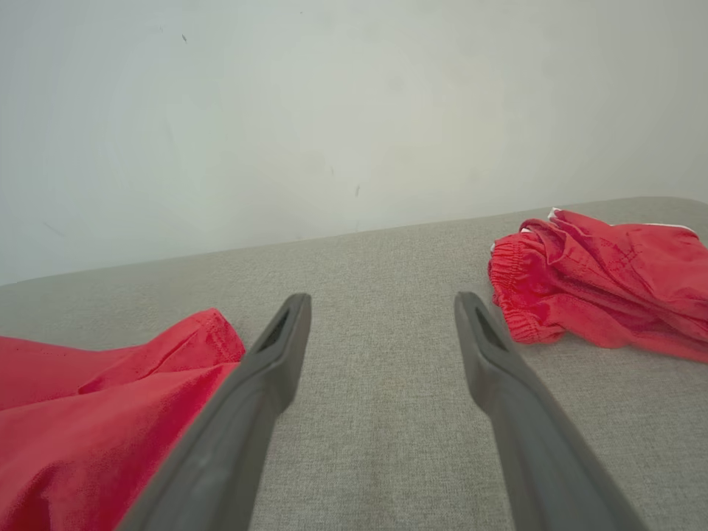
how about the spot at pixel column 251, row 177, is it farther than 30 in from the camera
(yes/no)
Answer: no
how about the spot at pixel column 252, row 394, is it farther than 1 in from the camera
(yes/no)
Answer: yes
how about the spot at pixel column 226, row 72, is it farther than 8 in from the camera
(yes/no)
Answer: yes
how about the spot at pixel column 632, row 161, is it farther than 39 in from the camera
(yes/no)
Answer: no
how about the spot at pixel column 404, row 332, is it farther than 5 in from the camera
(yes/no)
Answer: yes
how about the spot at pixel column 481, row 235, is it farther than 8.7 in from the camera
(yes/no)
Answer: yes
